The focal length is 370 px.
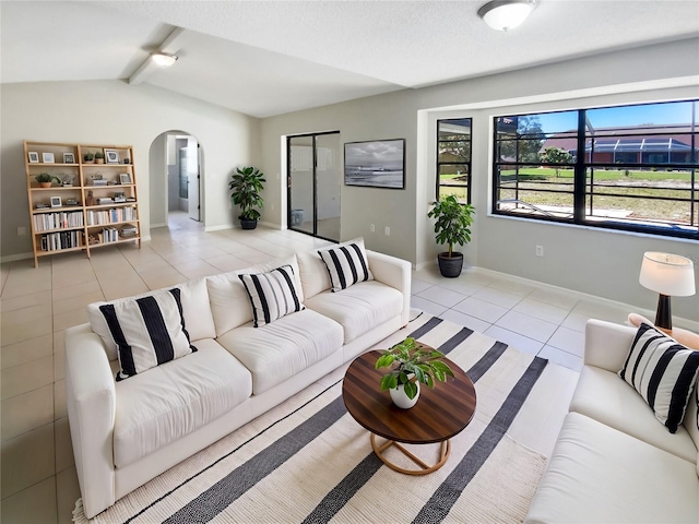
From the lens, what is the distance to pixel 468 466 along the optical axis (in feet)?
6.28

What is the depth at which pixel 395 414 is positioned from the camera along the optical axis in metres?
1.77

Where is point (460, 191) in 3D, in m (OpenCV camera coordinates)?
(1.54, -0.98, 5.14)

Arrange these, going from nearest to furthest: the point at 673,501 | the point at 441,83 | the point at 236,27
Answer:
the point at 673,501 → the point at 236,27 → the point at 441,83

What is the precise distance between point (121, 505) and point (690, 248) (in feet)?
15.5

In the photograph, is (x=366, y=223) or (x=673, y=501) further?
(x=366, y=223)

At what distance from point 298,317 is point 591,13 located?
9.42 ft

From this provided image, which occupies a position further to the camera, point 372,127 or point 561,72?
point 372,127

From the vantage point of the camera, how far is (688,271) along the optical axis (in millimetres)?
2484

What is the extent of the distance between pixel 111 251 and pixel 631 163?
7493 mm

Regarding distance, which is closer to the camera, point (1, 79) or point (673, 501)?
point (673, 501)

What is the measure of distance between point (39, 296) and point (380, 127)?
484 centimetres

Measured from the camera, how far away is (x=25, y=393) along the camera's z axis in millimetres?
2484

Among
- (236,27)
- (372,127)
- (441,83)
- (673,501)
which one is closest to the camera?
(673,501)

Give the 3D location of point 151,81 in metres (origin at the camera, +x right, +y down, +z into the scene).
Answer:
(-3.46, -3.16, 6.46)

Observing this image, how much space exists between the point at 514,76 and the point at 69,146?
6594mm

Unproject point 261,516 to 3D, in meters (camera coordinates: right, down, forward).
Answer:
(-0.39, 1.13, 1.65)

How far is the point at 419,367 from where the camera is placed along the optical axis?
1782 mm

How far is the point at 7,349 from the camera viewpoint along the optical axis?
307 centimetres

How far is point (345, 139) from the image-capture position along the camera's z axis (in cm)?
605

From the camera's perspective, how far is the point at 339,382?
262cm

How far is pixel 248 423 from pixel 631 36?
391 cm

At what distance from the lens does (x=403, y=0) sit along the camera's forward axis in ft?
7.88
